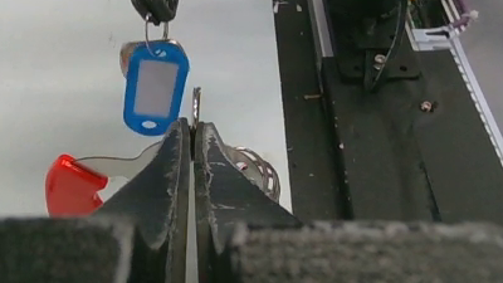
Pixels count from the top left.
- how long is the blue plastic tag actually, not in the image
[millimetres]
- A ruler laid along the blue plastic tag would read about 35 millimetres.
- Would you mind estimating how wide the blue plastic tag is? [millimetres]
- In reality, the blue plastic tag is 20 millimetres wide.
